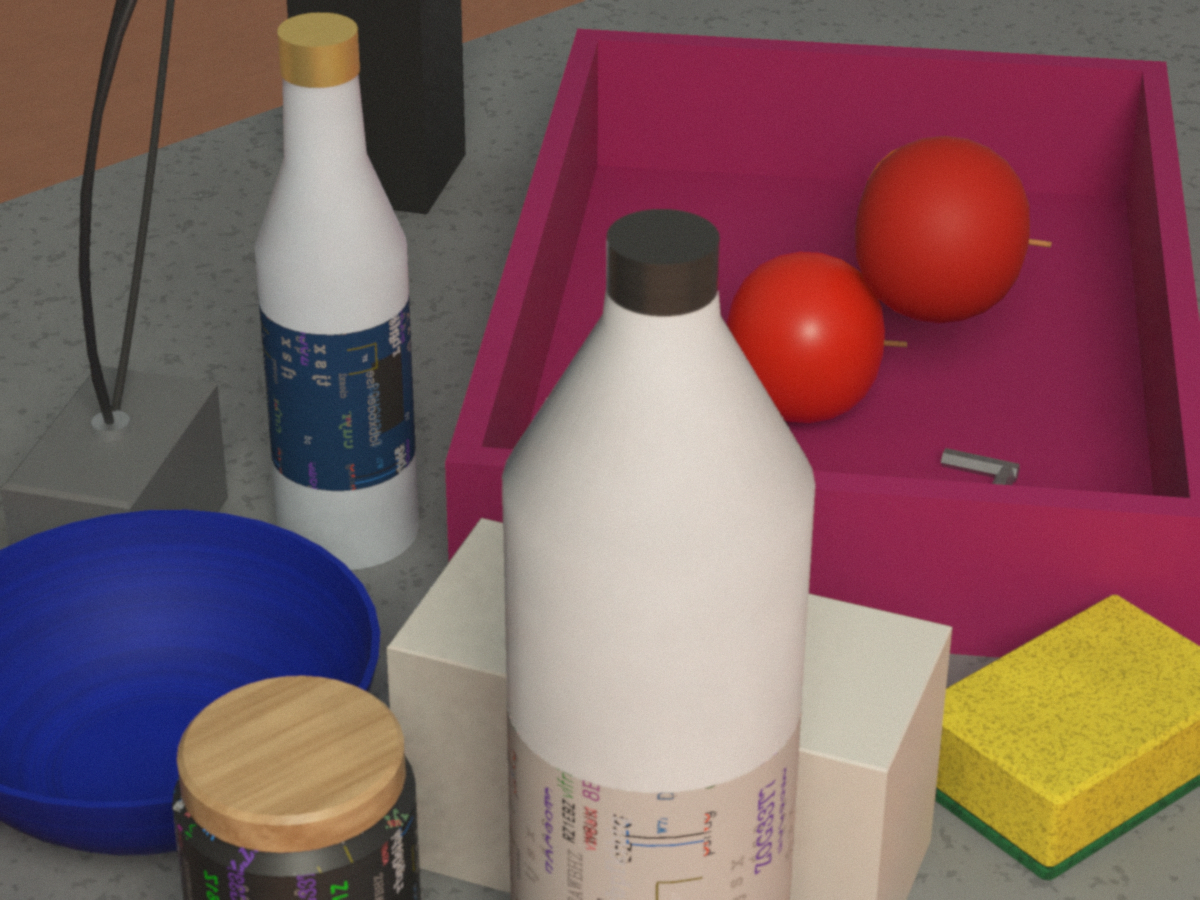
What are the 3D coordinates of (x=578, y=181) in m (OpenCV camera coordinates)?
(-0.011, -0.133, 1.296)

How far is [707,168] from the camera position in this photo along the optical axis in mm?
1372

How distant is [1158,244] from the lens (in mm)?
1180

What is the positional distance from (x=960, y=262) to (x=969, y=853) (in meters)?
0.275

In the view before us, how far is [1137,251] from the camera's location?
1.272m

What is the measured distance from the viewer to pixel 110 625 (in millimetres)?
1019

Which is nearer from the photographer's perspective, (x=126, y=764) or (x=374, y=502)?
(x=126, y=764)

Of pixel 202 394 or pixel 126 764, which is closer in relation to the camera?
pixel 126 764

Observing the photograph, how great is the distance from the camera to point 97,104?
97.1 centimetres

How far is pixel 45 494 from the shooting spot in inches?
40.41

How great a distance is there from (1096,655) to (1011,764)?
74mm

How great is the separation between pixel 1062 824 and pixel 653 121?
0.551 meters

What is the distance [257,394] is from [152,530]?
0.619ft

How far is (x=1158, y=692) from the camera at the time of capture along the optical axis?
37.85 inches

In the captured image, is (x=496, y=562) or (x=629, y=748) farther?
(x=496, y=562)

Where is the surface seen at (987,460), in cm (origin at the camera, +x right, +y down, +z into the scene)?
(16.9, 0.5, 113.8)

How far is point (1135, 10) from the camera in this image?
154.8 centimetres
